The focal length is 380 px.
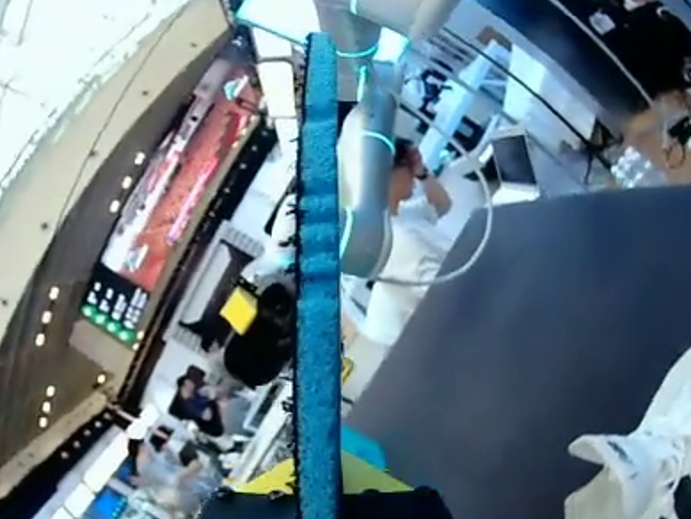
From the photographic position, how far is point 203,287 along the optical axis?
7.29 m

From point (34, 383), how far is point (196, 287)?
414.7 centimetres

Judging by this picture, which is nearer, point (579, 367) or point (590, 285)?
point (579, 367)

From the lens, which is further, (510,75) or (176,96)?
(176,96)

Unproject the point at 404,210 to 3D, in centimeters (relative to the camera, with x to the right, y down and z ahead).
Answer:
(21.2, -18.0, 135.1)

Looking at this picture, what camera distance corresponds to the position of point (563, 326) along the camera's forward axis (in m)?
0.48

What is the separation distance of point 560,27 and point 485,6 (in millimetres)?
382

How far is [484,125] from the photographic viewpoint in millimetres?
3121

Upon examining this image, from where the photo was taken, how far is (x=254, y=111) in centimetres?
657.5

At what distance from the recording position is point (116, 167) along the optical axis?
550.9cm

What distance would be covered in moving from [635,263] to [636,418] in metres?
0.21

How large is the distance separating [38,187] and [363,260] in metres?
5.94

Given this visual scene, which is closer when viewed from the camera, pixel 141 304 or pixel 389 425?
pixel 389 425

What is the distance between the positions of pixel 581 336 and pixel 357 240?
14.41 inches

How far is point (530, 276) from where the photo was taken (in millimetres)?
633

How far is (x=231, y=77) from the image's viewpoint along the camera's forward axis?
6278mm

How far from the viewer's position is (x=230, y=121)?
6512 millimetres

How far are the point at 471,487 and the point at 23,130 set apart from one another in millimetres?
5956

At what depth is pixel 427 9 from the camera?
314 millimetres

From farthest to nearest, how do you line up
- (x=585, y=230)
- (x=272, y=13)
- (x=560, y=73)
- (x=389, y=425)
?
(x=560, y=73)
(x=272, y=13)
(x=389, y=425)
(x=585, y=230)

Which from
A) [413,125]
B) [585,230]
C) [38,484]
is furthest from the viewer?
[38,484]

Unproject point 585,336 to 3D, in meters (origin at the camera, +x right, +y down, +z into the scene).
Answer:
(0.325, 0.092, 0.424)

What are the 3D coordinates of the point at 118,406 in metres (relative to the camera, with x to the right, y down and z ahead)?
(-5.150, 3.180, 6.895)
